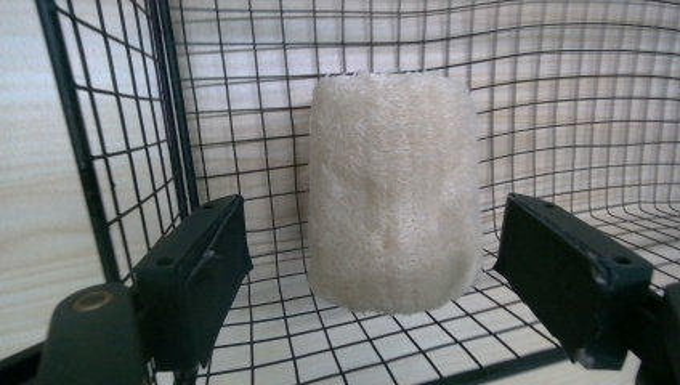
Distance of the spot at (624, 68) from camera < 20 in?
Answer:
yes
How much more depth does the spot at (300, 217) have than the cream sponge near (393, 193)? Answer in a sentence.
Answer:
The range offset of the spot at (300, 217) beyond the cream sponge near (393, 193) is 2.2 in.
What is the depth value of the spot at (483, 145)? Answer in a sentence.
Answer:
Measured from the camera, the spot at (483, 145) is 7.1 in away.
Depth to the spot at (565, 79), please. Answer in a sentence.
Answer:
The spot at (565, 79) appears at a camera distance of 7.3 in.
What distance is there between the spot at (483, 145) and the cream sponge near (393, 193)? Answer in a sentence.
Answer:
The actual distance between the spot at (483, 145) and the cream sponge near (393, 193) is close to 3.8 in.
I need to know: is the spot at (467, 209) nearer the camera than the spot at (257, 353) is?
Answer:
yes
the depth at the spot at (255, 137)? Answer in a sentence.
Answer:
The estimated depth of the spot at (255, 137) from the camera is 5.9 in.
